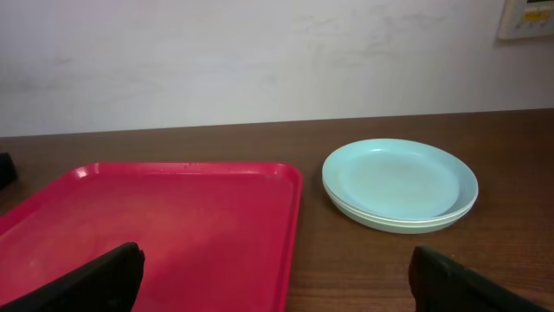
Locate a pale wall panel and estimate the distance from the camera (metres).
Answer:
(529, 17), 0.479 metres

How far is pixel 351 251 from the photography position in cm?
30.2

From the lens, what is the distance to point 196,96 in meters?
0.63

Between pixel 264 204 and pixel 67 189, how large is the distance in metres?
0.34

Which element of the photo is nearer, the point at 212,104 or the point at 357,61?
the point at 357,61

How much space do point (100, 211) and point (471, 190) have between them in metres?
0.49

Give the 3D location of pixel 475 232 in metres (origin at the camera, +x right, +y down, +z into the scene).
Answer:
(0.221, 0.086, 0.306)

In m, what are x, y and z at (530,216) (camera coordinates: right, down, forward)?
(0.293, 0.070, 0.319)

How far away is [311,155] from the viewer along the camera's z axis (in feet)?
1.60

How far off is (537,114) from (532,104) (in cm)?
3.6

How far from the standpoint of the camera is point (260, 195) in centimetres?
39.9

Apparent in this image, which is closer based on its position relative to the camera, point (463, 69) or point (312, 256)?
point (312, 256)

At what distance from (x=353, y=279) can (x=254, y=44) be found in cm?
46.2

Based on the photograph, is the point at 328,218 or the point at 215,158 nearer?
the point at 328,218

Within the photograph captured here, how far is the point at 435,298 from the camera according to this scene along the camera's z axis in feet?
0.26

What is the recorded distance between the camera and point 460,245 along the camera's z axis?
0.962ft

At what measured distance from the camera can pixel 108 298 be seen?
0.08 m

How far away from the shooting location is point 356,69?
0.56 metres
